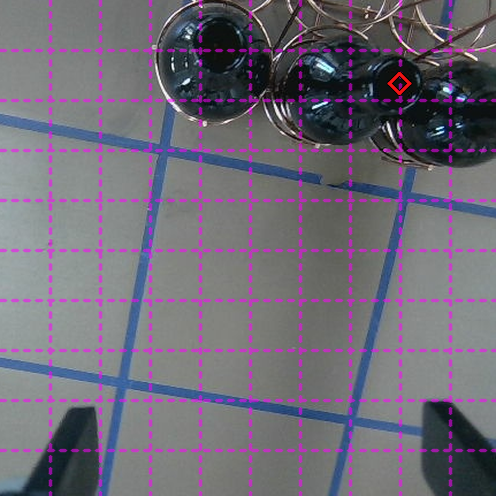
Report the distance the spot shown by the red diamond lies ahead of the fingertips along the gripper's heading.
About 10.8 centimeters

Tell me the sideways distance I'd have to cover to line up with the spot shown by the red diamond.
7.6 centimeters to the right

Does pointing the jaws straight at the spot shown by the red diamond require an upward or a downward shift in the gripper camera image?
Up

